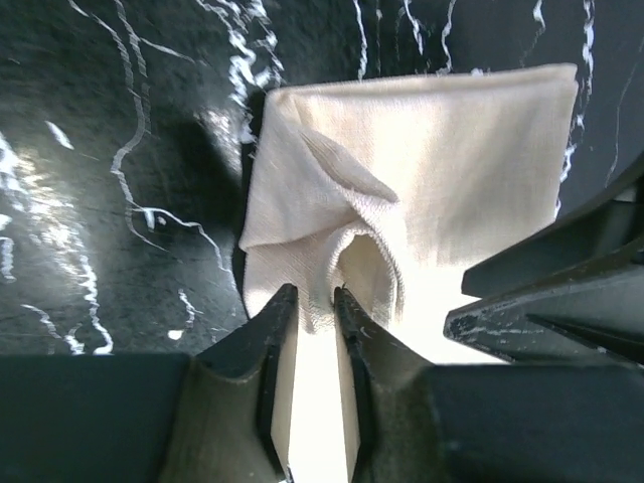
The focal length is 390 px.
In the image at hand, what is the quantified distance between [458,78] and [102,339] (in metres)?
0.204

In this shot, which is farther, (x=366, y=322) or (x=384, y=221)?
(x=384, y=221)

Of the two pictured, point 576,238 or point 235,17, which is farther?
point 576,238

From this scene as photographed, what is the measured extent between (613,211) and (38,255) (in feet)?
0.758

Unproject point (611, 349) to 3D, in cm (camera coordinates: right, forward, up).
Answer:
(10.1, 13.6, -3.7)

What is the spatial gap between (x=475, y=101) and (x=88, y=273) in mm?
193

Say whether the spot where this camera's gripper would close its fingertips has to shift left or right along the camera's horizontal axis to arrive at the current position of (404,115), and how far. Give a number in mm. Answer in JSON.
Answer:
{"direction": "right", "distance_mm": 39}

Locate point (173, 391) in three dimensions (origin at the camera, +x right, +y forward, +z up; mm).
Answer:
(-14, 36, -14)

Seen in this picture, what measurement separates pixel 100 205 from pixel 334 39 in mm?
116

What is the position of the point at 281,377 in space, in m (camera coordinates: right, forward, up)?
(-0.010, 0.092, -0.031)

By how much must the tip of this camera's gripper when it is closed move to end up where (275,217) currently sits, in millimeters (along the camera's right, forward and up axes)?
(-18, 15, 31)

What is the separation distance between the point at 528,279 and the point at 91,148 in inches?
7.79

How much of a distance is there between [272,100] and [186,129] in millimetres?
36

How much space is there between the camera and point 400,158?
0.189 meters

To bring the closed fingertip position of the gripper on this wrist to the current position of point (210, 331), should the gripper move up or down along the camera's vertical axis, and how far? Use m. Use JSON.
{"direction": "down", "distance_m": 0.022}

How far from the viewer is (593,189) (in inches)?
10.14

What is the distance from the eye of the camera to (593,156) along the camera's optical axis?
0.247 metres

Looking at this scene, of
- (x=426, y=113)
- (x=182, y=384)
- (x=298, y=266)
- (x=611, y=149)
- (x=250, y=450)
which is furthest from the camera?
(x=611, y=149)

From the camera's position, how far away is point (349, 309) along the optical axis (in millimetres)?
116

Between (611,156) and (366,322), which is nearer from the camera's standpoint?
(366,322)

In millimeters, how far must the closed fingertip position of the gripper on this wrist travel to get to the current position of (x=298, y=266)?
20

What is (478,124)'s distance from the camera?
19.7cm

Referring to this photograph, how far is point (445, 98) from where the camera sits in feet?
0.607

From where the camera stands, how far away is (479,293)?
204mm

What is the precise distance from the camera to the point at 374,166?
185 mm

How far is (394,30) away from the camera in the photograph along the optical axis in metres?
0.171

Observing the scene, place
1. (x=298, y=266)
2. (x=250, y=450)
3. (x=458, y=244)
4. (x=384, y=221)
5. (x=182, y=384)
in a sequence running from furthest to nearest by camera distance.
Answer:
(x=458, y=244) > (x=298, y=266) > (x=384, y=221) > (x=250, y=450) > (x=182, y=384)
